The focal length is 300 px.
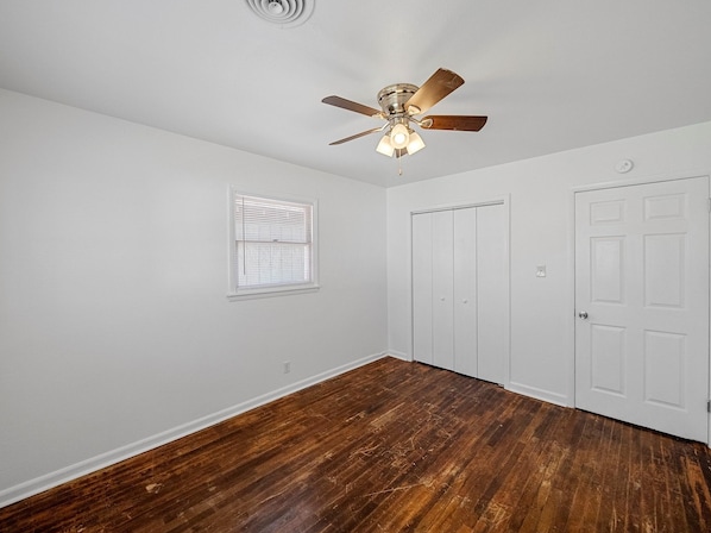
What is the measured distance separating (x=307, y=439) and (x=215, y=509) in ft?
2.60

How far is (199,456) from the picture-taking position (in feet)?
7.32

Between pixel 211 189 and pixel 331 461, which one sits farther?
pixel 211 189

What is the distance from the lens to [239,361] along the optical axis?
283 centimetres

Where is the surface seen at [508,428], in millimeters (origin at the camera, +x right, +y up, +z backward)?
(1285, -1365, -2578)

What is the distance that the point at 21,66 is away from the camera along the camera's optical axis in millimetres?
1511

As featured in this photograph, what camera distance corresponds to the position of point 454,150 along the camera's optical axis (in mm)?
2800

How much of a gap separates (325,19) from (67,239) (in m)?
2.10

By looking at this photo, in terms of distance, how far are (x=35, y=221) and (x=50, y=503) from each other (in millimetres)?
1709

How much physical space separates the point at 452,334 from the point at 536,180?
6.55 feet

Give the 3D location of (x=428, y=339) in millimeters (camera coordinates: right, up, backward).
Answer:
(968, -968, -4030)

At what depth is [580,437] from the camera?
8.08 feet

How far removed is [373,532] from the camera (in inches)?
63.8

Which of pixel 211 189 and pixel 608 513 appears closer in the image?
pixel 608 513

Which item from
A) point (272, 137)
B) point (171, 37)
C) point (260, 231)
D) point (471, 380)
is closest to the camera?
point (171, 37)

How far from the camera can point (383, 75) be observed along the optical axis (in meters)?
1.60

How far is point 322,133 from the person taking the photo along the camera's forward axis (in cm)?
239

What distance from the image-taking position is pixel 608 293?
272 cm

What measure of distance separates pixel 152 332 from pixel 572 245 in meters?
3.74

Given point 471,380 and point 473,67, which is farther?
point 471,380

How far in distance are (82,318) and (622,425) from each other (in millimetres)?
4303

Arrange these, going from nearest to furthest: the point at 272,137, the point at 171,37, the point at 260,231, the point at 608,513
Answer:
the point at 171,37
the point at 608,513
the point at 272,137
the point at 260,231

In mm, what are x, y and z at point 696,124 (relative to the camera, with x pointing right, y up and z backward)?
(2587, 1085, -2282)
